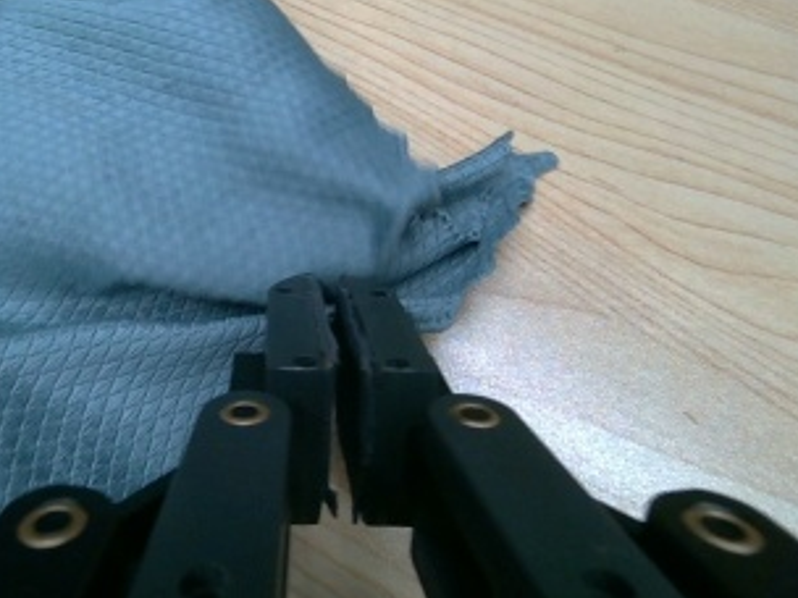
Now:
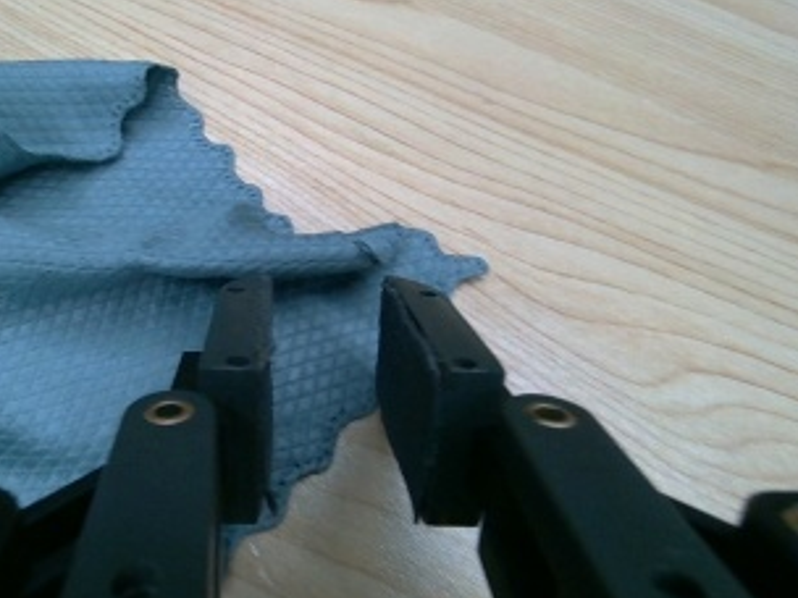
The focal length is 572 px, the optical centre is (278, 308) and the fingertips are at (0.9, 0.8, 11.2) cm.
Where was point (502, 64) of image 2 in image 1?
[636, 8]
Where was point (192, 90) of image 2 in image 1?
[314, 45]
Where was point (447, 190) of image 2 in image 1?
[575, 139]
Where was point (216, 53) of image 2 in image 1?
[335, 9]
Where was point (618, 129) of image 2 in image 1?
[768, 73]
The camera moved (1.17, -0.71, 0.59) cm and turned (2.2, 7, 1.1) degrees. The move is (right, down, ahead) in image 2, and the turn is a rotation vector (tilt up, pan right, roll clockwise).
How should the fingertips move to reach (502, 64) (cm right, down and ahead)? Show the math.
Same point in image 1: (636, 8)
Lens distortion: small
With the camera's turn undone = (636, 8) rotated by (-2.2, -7, -1.1) degrees = (535, 48)
Shift in x = 535 - 502 = 33 px
Pixels from centre = 535 - 278 = 257 px
Depth = (focal length · move right - pixels from centre · move ahead) / shift = (572 · 1.17 - 257 · 0.59) / 33 = (669.24 - 151.63) / 33 = 517.61 / 33 = 15.7 cm
Right of the camera = (x - centre x) · depth / focal length = (502 - 278) · 15.7 / 572 = 6.1 cm
Down from the camera = (y - centre y) · depth / focal length = (64 - 308) · 15.7 / 572 = -6.7 cm
Offset = (right, down, depth) - fingertips = (6.1, -6.7, 15.7) - (0.9, 0.8, 11.2) = (5.2, -7.5, 4.5) cm
Would the fingertips close on that exact spot? no
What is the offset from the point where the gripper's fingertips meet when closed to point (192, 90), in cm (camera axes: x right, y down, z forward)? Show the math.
Same point in image 1: (314, 45)
Lens distortion: small
With the camera's turn undone = (314, 45) rotated by (-2.2, -7, -1.1) degrees = (239, 71)
Shift in x = 239 - 192 = 47 px
Pixels from centre = 239 - 278 = -39 px
Depth = (focal length · move right - pixels from centre · move ahead) / shift = (572 · 1.17 - (-39) · 0.59) / 47 = (669.24 - (-23.01)) / 47 = 692.25 / 47 = 14.7 cm
Right of the camera = (x - centre x) · depth / focal length = (192 - 278) · 14.7 / 572 = -2.2 cm
Down from the camera = (y - centre y) · depth / focal length = (90 - 308) · 14.7 / 572 = -5.6 cm
Offset = (right, down, depth) - fingertips = (-2.2, -5.6, 14.7) - (0.9, 0.8, 11.2) = (-3.1, -6.4, 3.5) cm
Would the fingertips close on that exact spot? no
